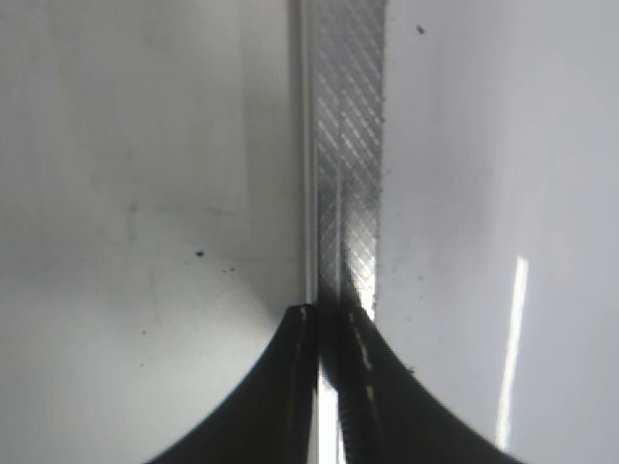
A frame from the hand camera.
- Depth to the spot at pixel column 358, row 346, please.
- 9.4 centimeters
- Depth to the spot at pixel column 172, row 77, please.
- 10.6 centimeters
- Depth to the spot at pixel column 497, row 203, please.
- 12.6 centimeters
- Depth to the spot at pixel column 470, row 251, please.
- 12.8 centimeters
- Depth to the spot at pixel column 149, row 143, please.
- 10.9 centimeters
